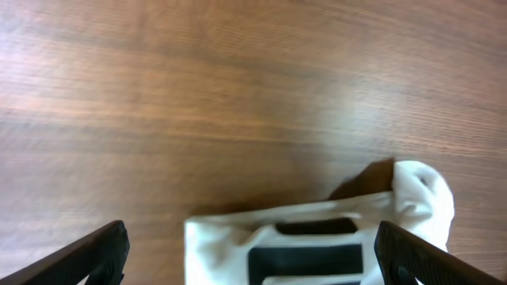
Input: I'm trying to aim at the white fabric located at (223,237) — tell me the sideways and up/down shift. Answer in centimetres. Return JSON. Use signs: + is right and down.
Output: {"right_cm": -2.2, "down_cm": 7.3}
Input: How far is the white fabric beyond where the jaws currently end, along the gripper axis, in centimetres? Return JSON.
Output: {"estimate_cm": 6.8}
